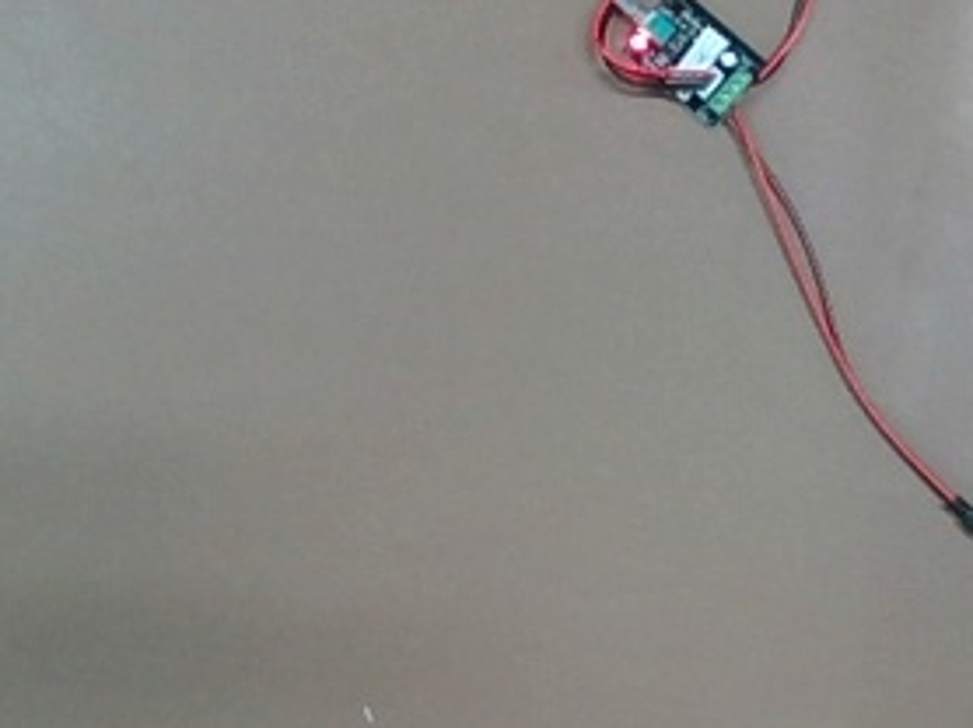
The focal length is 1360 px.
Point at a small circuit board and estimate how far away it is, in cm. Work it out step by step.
Pixel: (691, 47)
Opposite edges: (653, 11), (740, 97)
Span in the image = sqrt((740 - 653)**2 + (97 - 11)**2) = 122 px
Physical span ~ 5.0 cm
Distance from the camera = focal length * physical span / span in the image = 1360 * 5.0 / 122 = 55.7 cm
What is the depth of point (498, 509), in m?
0.576
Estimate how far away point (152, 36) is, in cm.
55.1
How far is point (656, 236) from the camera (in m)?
0.569
